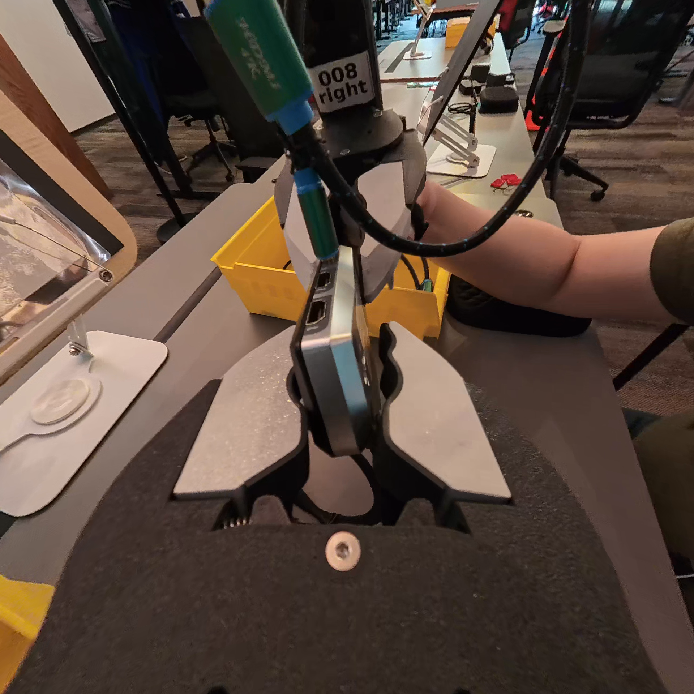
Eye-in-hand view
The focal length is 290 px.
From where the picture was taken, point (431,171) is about 31.3 inches away.
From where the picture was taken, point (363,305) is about 5.4 inches away.
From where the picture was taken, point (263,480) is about 2.6 inches away.
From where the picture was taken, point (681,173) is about 80.0 inches away.
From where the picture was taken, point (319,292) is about 4.1 inches away.
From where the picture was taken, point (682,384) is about 42.8 inches away.
